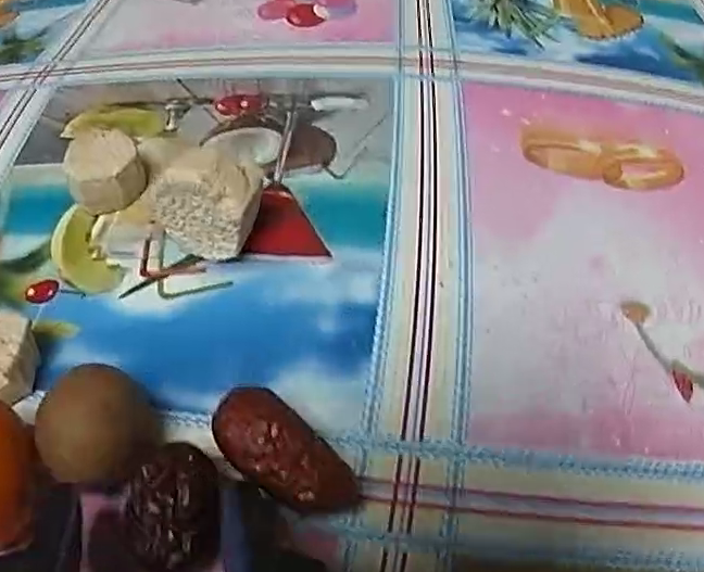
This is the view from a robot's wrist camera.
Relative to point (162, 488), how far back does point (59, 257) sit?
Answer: around 5.8 cm
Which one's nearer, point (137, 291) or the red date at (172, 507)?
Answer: the red date at (172, 507)
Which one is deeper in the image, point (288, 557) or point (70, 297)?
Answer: point (70, 297)
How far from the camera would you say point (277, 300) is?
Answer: around 16.1 cm
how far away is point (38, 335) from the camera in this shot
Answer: around 15.5 cm
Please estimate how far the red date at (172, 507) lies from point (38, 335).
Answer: around 6.9 cm
